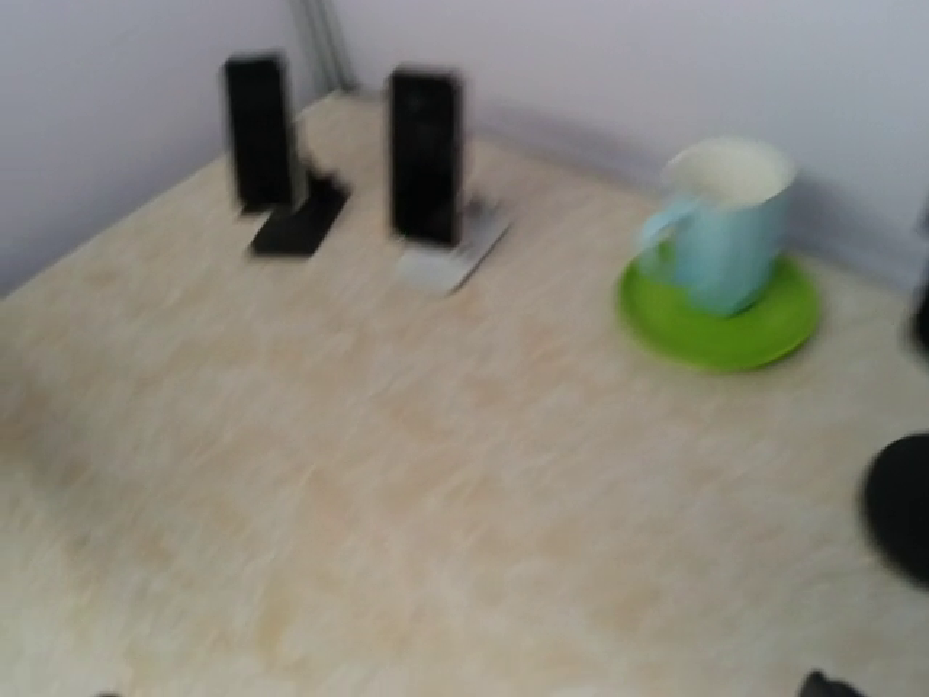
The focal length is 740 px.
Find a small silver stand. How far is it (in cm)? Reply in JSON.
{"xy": [433, 269], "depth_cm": 63.5}
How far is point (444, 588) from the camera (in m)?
0.427
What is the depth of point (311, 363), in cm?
58.5
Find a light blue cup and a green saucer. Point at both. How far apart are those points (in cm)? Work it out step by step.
Light blue cup: at (714, 243), depth ~ 48.2 cm
Green saucer: at (756, 337), depth ~ 51.7 cm
Gap across the image ~ 7.7 cm
Depth gap = 51.7 - 48.2 = 3.5 cm
Total distance = sqrt(gap across the image**2 + depth gap**2) = sqrt(7.7**2 + 3.5**2) = 8.5 cm
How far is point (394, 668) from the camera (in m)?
0.396
